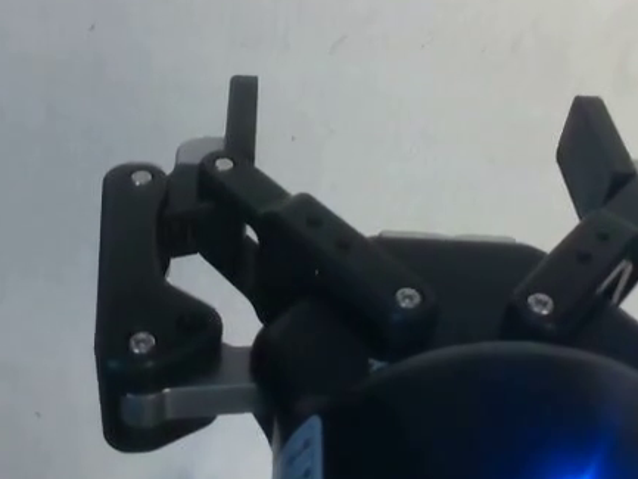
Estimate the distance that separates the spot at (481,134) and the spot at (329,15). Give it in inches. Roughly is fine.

Approximately 5 in.

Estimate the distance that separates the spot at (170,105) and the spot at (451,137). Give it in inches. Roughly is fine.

Approximately 7 in.

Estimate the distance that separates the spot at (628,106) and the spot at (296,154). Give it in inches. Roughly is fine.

Approximately 8 in.

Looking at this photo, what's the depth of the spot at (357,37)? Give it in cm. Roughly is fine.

Approximately 50 cm.

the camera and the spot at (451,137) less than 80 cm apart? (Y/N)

Y.

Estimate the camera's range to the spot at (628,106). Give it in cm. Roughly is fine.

Approximately 53 cm.

